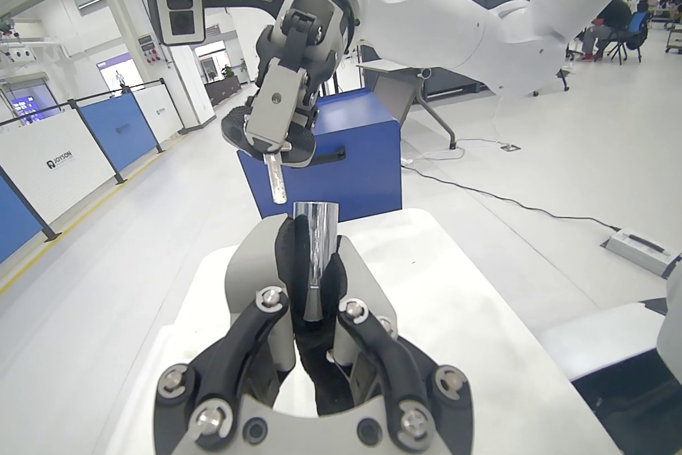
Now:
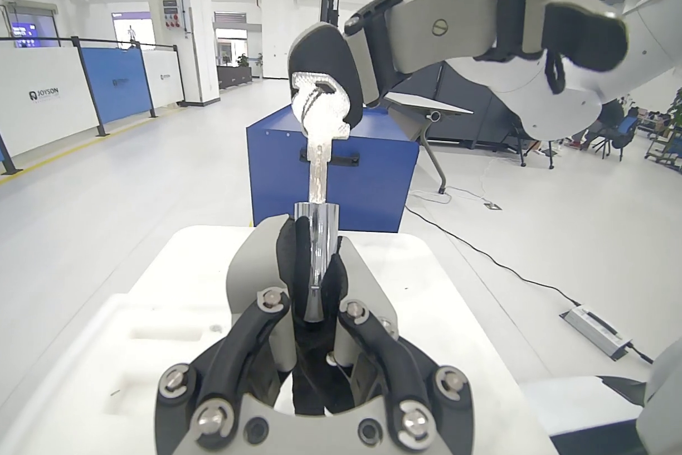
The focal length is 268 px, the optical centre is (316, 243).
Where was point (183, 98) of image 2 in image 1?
[182, 126]
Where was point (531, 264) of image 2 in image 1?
[561, 199]
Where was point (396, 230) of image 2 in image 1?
[400, 206]
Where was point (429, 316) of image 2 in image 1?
[439, 285]
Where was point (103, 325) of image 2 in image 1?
[161, 353]
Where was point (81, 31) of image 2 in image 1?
[74, 90]
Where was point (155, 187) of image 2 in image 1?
[179, 217]
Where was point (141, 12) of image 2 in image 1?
[121, 55]
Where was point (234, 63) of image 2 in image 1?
[220, 76]
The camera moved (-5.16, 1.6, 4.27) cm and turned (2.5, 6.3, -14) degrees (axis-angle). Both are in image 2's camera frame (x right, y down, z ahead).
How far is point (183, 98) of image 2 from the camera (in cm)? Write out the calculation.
Same point in image 1: (182, 126)
Lens distortion: small
With the camera's turn undone = (182, 126) rotated by (-2.5, -6.3, 14) degrees = (180, 100)
Shift in x = 180 − 183 = -3 px, too small to triangulate
Estimated depth ≈ 541.4 cm
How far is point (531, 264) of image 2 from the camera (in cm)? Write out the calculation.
Same point in image 1: (561, 199)
Lens distortion: too large to triangulate
Estimated depth ≈ 165.4 cm
